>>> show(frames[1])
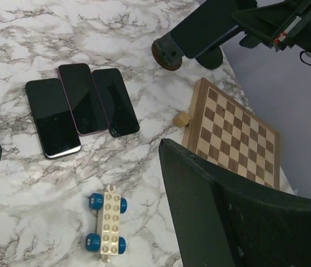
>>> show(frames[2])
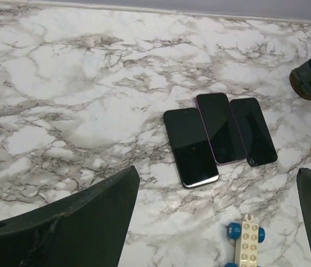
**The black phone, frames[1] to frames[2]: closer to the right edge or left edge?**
right edge

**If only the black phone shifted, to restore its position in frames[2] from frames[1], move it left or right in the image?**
right

